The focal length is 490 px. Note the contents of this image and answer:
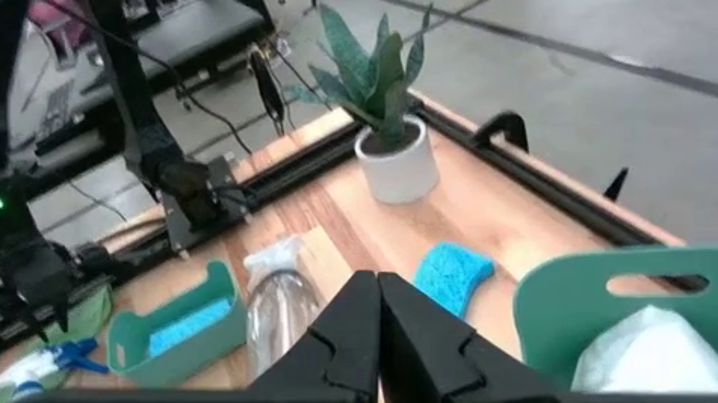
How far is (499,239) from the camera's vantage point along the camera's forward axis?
552 millimetres

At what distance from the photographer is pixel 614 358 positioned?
349 mm

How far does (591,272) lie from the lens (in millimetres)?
352

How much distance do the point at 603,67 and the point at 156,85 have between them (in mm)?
2141

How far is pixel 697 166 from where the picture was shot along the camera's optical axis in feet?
5.731

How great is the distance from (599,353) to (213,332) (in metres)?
0.360

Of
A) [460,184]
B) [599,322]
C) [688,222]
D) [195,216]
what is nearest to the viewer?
[599,322]

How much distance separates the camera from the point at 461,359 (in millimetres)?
66

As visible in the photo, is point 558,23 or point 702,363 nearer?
point 702,363

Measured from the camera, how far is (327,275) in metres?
0.592

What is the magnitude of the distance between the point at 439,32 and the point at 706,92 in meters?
1.703

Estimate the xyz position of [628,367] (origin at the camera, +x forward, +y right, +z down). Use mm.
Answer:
(328, 175, 109)

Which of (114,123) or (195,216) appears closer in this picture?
(195,216)

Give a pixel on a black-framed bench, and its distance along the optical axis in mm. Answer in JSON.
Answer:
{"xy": [188, 24], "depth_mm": 1217}

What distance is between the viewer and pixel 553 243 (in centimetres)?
52.3

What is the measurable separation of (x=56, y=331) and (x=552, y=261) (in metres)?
0.622

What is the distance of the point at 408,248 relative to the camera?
1.913 feet

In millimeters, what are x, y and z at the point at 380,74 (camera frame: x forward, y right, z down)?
(542, 22, -139)
